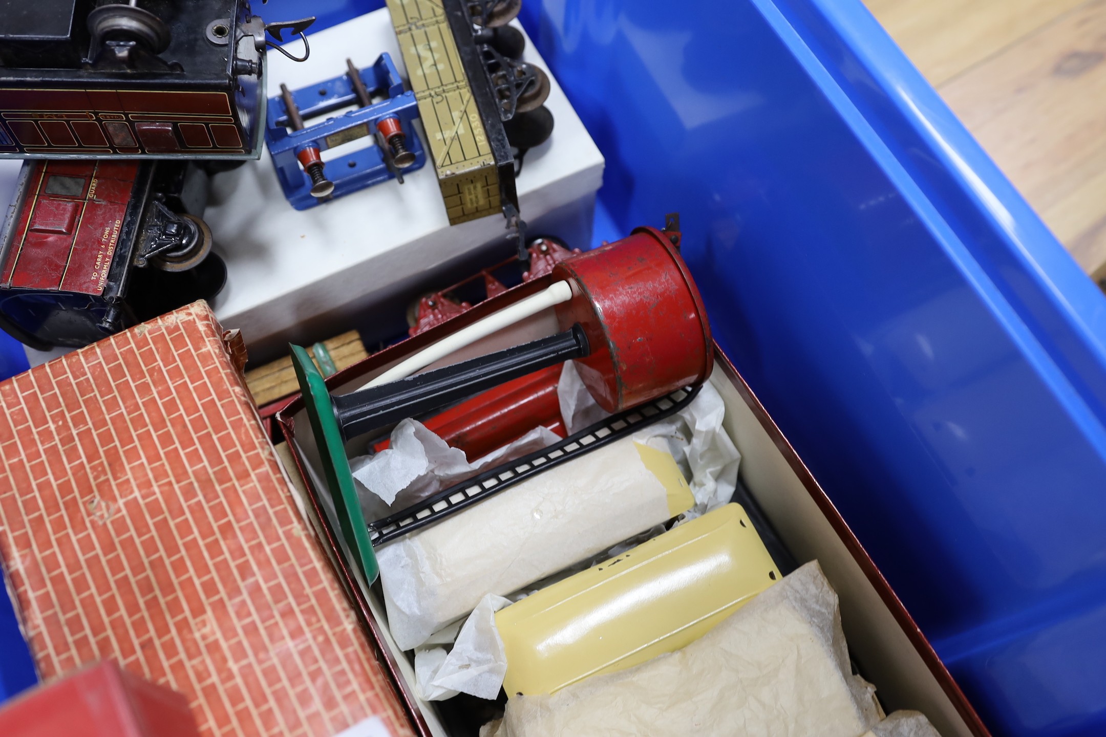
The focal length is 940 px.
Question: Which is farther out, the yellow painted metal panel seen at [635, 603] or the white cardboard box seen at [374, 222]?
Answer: Measured from the camera, the farther of the yellow painted metal panel seen at [635, 603] and the white cardboard box seen at [374, 222] is the white cardboard box.

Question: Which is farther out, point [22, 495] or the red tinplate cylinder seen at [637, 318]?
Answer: Measured from the camera, the farther of point [22, 495] and the red tinplate cylinder seen at [637, 318] is the red tinplate cylinder seen at [637, 318].

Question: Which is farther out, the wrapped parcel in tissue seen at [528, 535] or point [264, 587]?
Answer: Measured from the camera, the farther of the wrapped parcel in tissue seen at [528, 535] and point [264, 587] is the wrapped parcel in tissue seen at [528, 535].

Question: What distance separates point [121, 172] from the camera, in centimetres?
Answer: In camera coordinates, point [121, 172] has a depth of 38.7 cm.

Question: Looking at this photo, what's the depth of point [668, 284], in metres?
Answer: The range from the camera to point [668, 284] is 0.383 m.

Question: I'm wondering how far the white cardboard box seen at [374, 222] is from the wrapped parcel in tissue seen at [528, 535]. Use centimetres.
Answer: Taking depth into account, the wrapped parcel in tissue seen at [528, 535] and the white cardboard box seen at [374, 222] are 17.6 cm apart.

